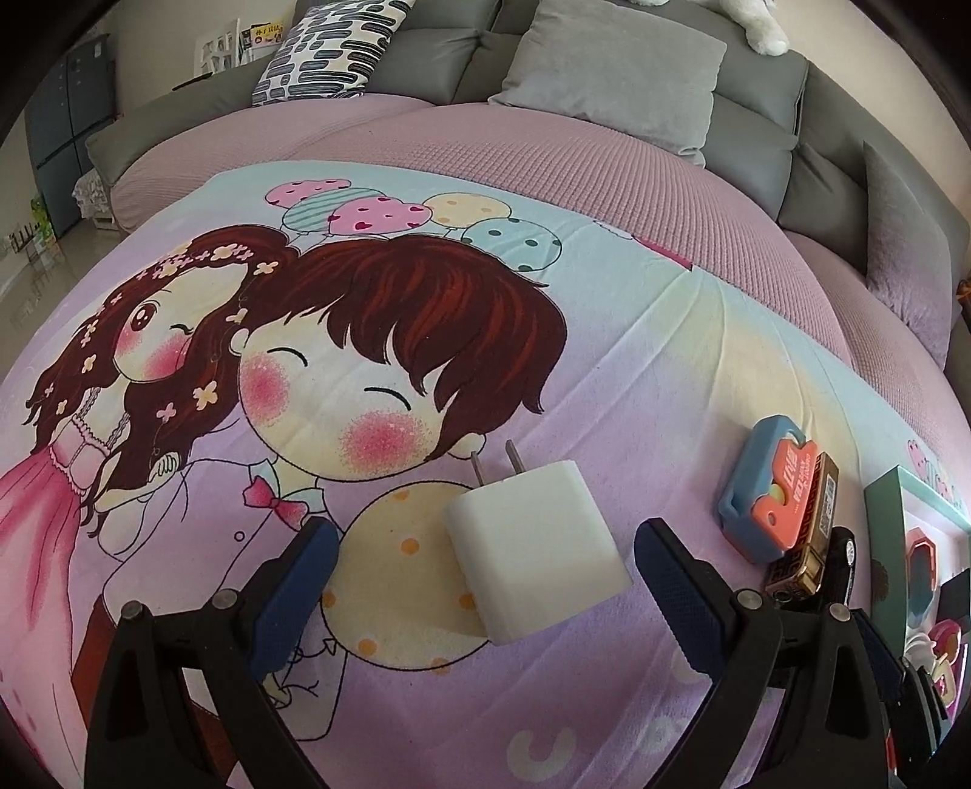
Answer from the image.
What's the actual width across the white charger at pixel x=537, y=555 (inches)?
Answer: 1.6 inches.
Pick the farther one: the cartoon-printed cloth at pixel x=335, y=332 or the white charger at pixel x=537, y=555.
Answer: The cartoon-printed cloth.
